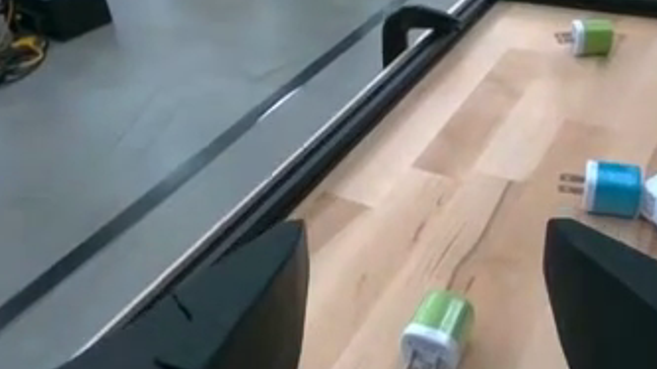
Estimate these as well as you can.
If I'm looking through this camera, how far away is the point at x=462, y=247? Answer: 41.3 centimetres
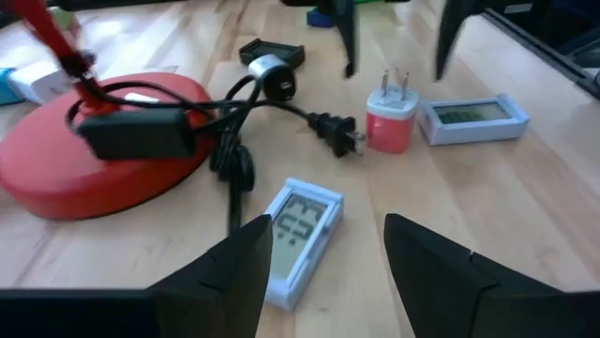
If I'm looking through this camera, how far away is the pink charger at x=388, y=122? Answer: 18.6 centimetres
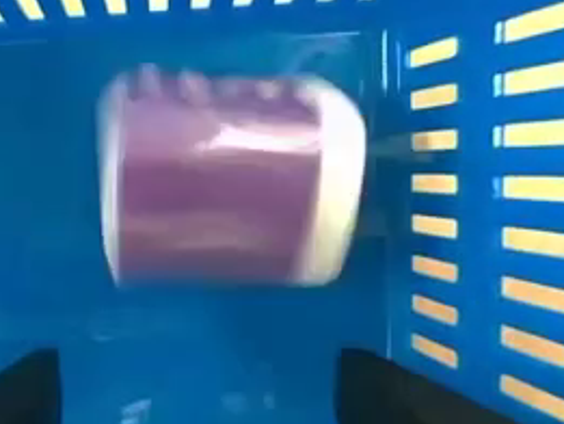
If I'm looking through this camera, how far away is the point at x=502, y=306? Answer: 10.9 centimetres
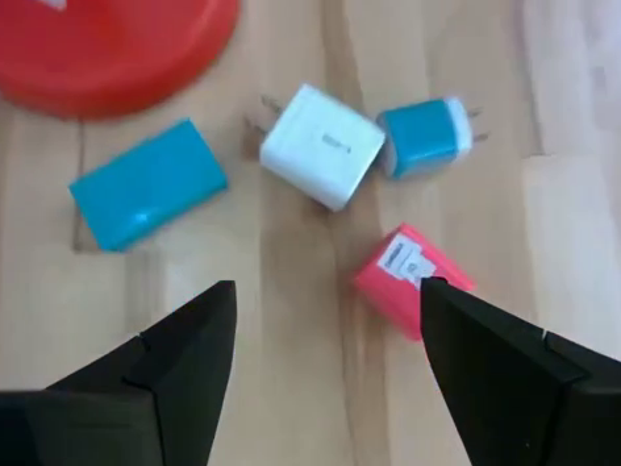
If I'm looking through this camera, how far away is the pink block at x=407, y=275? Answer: 18.5 centimetres
